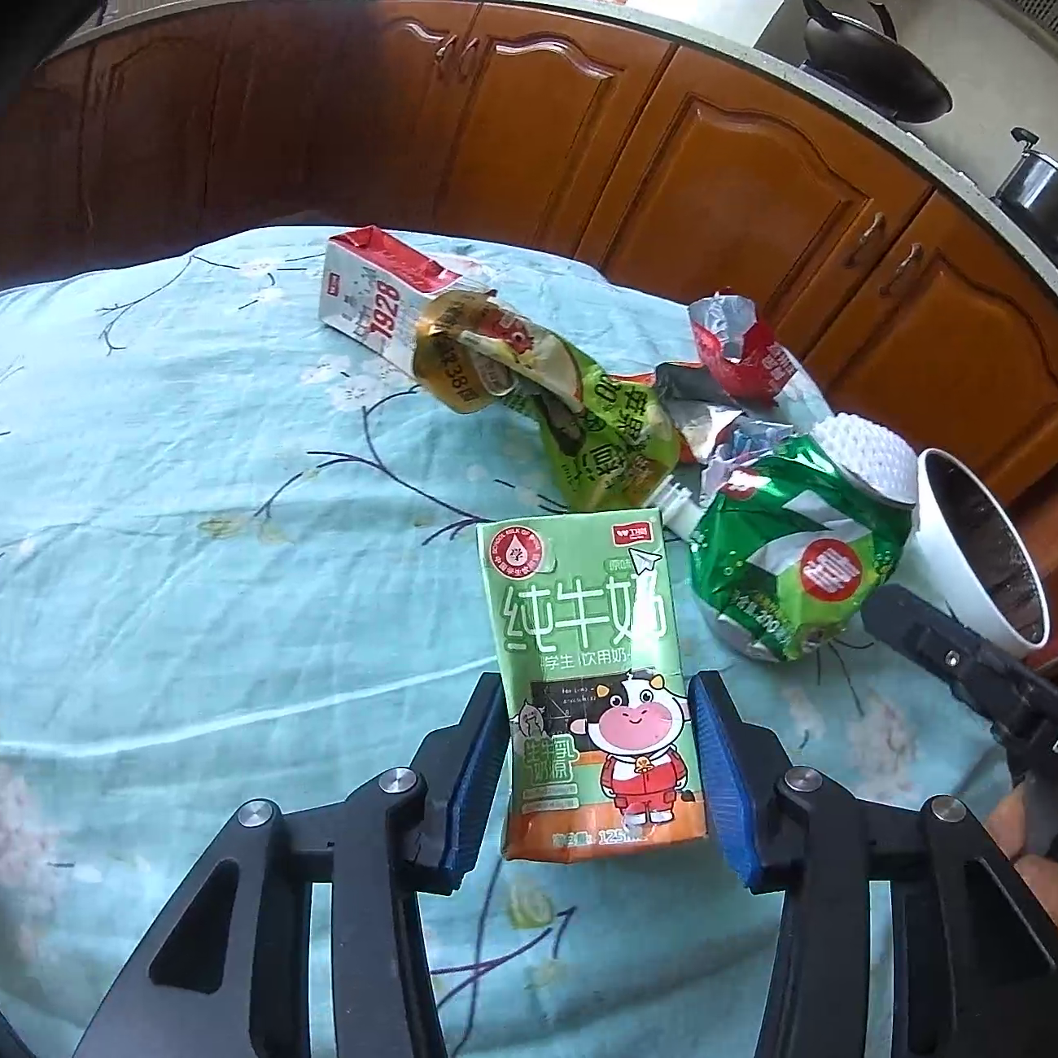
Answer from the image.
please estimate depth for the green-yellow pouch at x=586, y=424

Maybe 205 mm.

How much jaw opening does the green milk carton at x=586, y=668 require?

About 39 mm across.

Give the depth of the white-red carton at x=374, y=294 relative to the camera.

202 mm from the camera.

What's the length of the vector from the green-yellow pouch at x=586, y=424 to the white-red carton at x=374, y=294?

I get 125 mm.

